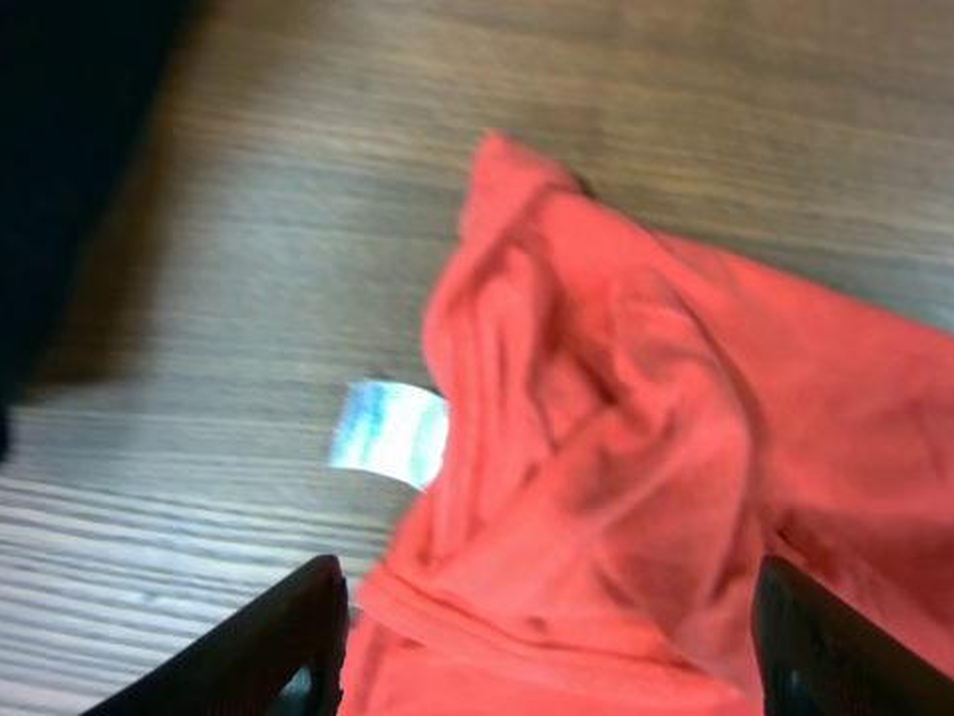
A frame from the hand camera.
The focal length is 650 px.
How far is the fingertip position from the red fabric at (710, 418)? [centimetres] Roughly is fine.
Around 11 centimetres to the red fabric at (710, 418).

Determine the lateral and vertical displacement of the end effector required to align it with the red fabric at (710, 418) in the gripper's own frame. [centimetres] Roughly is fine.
The in-plane displacement from the gripper axis to the red fabric at (710, 418) amounts to 5 centimetres to the right and 3 centimetres down.

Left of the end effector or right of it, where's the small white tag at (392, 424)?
Pretty sure it's left.

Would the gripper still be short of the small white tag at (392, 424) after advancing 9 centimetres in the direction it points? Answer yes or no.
yes

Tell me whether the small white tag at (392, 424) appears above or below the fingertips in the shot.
In the shot, the small white tag at (392, 424) is above the fingertips.

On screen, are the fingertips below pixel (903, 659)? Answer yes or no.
No.

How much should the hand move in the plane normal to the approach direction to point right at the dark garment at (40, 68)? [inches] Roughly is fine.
Shift 5 inches to the left and 3 inches up.

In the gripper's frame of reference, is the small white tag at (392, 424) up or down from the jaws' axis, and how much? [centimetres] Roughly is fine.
You'd move 4 centimetres down.

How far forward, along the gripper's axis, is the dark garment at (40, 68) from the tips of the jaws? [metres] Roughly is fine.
The dark garment at (40, 68) is 0.12 metres ahead.

